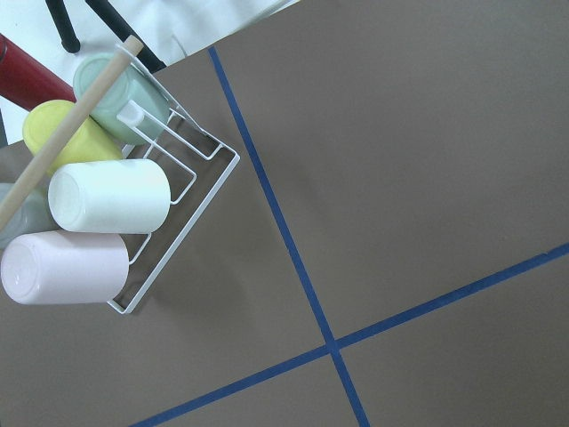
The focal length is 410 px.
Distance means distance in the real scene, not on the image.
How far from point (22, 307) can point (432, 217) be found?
1.605 ft

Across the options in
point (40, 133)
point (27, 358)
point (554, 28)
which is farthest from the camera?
point (27, 358)

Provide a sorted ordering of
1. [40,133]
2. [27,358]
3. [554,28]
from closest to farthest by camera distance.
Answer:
[40,133] → [554,28] → [27,358]

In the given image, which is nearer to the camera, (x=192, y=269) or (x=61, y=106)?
(x=61, y=106)

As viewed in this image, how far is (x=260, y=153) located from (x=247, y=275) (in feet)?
0.463

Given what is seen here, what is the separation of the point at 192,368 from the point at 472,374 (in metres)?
0.284

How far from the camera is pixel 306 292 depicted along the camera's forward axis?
0.440 m

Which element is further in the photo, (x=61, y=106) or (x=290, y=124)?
(x=290, y=124)

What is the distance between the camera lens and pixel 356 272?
43.4 cm

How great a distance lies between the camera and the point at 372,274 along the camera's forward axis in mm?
431

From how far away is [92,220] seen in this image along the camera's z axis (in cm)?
34.0

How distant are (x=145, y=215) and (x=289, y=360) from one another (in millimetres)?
207

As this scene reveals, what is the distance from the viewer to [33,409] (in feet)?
1.545

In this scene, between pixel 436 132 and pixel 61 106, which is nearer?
pixel 61 106

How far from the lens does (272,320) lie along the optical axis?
0.440 meters

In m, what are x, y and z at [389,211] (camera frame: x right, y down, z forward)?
(0.112, -0.005, 0.440)

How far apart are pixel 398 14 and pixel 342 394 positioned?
1.398ft

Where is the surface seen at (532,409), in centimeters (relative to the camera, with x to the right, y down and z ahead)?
(22.9, 17.9, 38.0)

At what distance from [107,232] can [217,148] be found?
17.2cm

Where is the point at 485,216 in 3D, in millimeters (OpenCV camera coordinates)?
(204, 1, 421)

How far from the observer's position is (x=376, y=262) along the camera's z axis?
0.432 meters

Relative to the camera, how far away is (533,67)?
44.1 cm

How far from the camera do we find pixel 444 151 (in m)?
0.442
